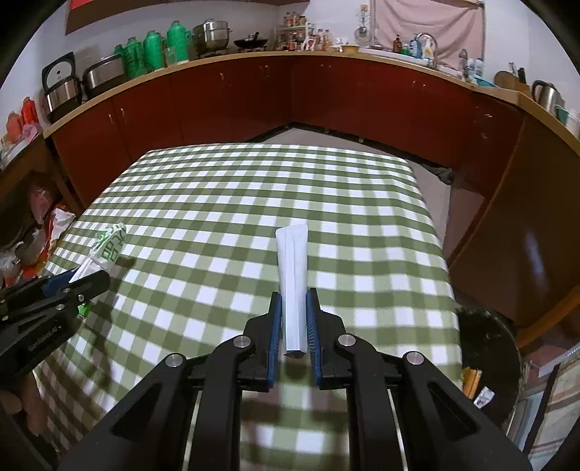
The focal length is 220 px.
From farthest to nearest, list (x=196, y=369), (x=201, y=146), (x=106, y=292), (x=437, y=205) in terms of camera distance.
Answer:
1. (x=437, y=205)
2. (x=201, y=146)
3. (x=106, y=292)
4. (x=196, y=369)

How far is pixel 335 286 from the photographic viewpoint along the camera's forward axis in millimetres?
159

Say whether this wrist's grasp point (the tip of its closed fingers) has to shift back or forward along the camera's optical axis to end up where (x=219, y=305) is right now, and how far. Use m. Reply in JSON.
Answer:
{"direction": "forward", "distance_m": 0.020}

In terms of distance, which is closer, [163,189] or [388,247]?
[388,247]

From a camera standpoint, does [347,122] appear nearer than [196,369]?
No

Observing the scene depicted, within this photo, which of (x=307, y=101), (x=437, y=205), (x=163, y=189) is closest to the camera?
(x=163, y=189)

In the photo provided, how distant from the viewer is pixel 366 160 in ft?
0.959

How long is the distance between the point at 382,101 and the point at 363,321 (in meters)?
1.688

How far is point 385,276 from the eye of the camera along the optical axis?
16.0 cm

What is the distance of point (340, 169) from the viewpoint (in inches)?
10.70

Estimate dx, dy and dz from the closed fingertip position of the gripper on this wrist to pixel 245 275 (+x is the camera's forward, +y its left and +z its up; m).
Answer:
(0.037, 0.037, 0.013)

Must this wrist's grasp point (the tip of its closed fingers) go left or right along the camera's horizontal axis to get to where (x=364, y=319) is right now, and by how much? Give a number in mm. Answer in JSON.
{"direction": "right", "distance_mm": 47}

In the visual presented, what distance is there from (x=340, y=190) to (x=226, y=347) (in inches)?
8.18

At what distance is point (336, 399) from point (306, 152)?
302mm

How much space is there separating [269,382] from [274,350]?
0.048ft

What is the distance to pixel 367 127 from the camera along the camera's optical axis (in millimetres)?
1507

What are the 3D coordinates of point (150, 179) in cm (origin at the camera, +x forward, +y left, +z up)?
(28.6, 22.4, 10.2)

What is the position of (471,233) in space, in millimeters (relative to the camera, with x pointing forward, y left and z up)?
(539, -560, 33)

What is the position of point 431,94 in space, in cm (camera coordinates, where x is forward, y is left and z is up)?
(102.3, -92.4, 100.4)

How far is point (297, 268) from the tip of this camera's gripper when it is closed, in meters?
0.023

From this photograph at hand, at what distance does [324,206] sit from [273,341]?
164 mm

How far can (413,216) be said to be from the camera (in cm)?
20.7

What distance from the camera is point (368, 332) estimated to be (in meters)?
0.133

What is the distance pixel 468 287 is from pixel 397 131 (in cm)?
125.5

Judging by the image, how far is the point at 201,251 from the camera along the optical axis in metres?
0.183

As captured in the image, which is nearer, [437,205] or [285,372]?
[285,372]

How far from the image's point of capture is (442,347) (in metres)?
0.119
